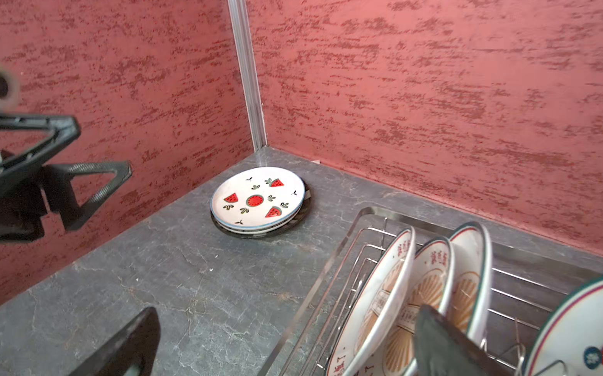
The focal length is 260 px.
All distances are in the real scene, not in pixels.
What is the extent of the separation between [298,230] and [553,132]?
17.20 inches

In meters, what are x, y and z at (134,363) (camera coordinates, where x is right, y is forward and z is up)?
(-0.052, 0.080, -0.051)

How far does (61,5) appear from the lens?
41.3cm

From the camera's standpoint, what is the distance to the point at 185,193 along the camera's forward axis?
72.8 centimetres

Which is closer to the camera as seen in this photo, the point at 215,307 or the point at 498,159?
the point at 215,307

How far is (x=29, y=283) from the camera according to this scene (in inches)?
19.71

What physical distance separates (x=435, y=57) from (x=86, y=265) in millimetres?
753

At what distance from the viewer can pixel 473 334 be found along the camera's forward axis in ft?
0.56

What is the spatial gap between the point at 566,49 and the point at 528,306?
33.1 cm

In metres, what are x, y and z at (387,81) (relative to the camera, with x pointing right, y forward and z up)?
(0.173, 0.536, 0.204)

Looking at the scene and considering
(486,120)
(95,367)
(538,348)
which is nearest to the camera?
(95,367)

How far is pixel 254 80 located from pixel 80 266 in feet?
2.00

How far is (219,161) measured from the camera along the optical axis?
0.79 m

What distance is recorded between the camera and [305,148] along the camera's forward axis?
78.1 centimetres

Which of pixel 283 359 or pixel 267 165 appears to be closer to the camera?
pixel 283 359

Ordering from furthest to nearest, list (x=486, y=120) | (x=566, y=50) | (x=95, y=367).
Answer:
(x=486, y=120)
(x=566, y=50)
(x=95, y=367)

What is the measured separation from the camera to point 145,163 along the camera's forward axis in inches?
24.08

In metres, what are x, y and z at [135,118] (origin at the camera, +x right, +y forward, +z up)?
(-0.382, 0.562, 0.148)

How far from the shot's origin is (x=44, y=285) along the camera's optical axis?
460 millimetres

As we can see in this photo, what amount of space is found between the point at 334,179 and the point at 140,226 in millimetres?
470

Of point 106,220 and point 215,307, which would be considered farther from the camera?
point 106,220

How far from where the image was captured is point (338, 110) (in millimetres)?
643

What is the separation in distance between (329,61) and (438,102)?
24.6 cm
